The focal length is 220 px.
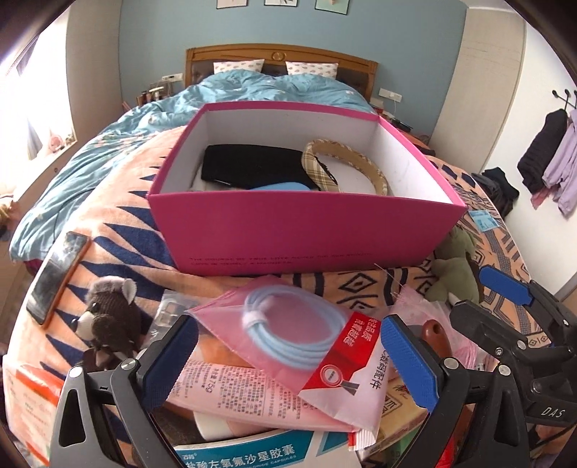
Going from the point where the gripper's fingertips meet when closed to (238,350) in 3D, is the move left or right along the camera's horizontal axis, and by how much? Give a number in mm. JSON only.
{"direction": "left", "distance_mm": 32}

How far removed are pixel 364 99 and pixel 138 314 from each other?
185.9 cm

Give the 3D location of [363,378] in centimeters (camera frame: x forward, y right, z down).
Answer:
(11.8, 4.6, 7.8)

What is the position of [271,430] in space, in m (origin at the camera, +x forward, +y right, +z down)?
(0.100, -0.011, 0.105)

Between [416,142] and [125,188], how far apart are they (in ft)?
3.123

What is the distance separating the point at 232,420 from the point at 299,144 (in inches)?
15.27

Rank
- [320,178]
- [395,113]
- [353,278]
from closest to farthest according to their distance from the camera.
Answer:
[353,278] < [320,178] < [395,113]

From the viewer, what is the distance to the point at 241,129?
0.318 m

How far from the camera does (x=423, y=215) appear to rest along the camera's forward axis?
0.561ft

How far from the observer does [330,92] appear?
1282 mm

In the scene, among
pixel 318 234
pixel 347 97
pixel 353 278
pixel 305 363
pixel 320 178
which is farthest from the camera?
pixel 347 97

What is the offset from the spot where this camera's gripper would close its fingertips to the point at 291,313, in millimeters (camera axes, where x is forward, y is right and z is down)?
(31, 2, 10)

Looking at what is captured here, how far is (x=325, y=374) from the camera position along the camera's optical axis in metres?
0.119

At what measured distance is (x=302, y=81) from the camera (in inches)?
51.35

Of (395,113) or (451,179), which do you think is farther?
(395,113)

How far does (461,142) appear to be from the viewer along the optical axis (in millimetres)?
1419

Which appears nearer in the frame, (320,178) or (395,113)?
(320,178)

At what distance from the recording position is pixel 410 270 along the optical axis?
0.239 metres

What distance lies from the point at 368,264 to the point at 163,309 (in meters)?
0.203

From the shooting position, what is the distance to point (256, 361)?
122 millimetres

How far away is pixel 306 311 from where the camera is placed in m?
0.166

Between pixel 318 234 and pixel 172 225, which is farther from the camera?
pixel 318 234

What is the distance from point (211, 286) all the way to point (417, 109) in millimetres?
2552

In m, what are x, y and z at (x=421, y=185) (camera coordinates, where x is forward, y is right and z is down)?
(0.249, 0.175, -0.091)

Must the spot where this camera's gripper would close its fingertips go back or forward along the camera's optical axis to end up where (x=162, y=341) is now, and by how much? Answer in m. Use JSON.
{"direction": "back", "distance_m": 0.058}

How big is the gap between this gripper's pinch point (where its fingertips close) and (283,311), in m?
0.032

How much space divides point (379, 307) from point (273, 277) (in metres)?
0.110
